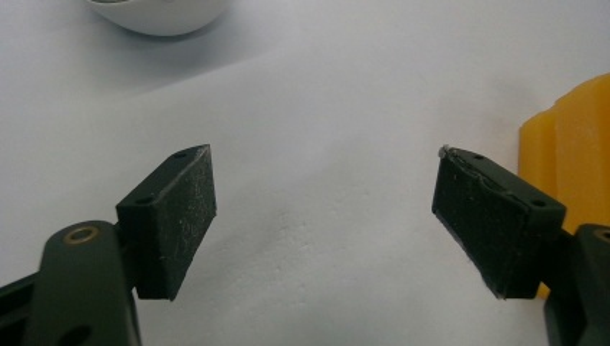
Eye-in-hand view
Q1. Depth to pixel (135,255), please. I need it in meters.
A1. About 0.072 meters

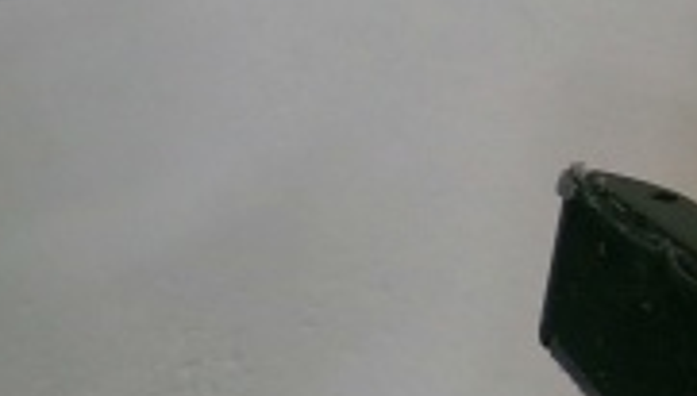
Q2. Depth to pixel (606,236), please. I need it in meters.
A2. About 0.100 meters

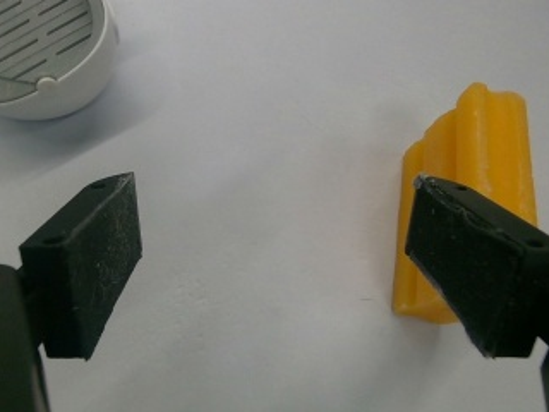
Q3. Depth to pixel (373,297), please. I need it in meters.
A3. About 0.206 meters

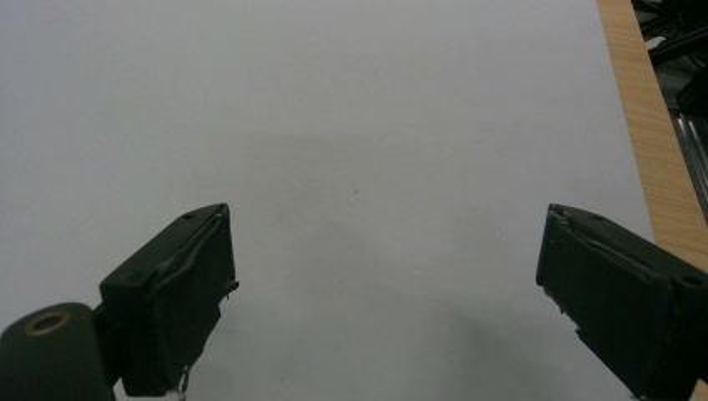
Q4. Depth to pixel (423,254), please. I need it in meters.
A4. About 0.135 meters

